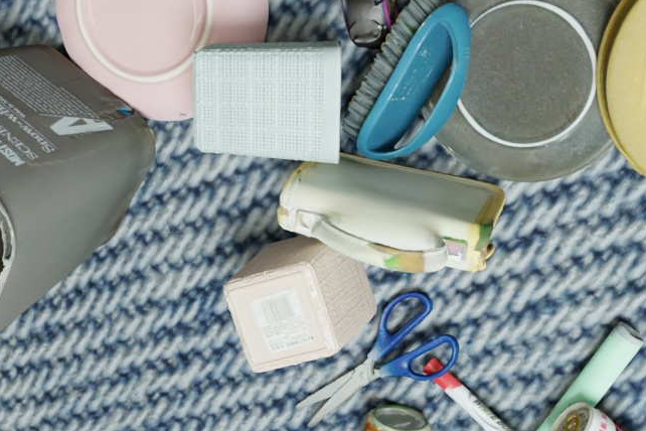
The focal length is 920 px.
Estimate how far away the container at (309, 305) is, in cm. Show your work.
Opposite edges: (233, 322), (367, 277)
Physical size: about 11.7 cm
Size in pixels = sqrt((367 - 233)^2 + (322 - 277)^2) = 141 px
Distance from the camera = focal length * physical size / size in pixels = 920 * 11.7 / 141 = 76.3 cm
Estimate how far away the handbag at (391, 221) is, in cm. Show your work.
Opposite edges: (279, 198), (491, 242)
Physical size: about 16.4 cm
Size in pixels = sqrt((491 - 279)^2 + (242 - 198)^2) = 217 px
Distance from the camera = focal length * physical size / size in pixels = 920 * 16.4 / 217 = 69.5 cm
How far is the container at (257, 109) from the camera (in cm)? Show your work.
Opposite edges: (192, 102), (340, 102)
Physical size: about 11.7 cm
Size in pixels = 340 - 192 = 148 px
Distance from the camera = focal length * physical size / size in pixels = 920 * 11.7 / 148 = 72.7 cm
